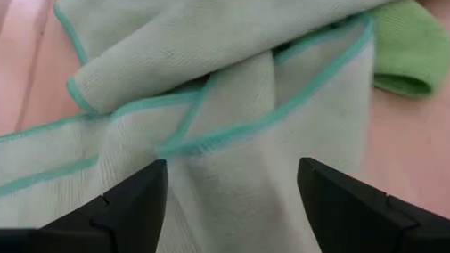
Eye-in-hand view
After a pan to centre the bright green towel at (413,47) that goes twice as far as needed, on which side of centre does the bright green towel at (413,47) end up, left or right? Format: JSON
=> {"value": "left"}
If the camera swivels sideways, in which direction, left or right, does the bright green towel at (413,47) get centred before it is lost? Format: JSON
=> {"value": "right"}
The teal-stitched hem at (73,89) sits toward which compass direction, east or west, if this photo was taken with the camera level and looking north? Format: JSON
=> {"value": "west"}
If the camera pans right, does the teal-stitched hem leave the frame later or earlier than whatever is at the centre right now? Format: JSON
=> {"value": "earlier"}
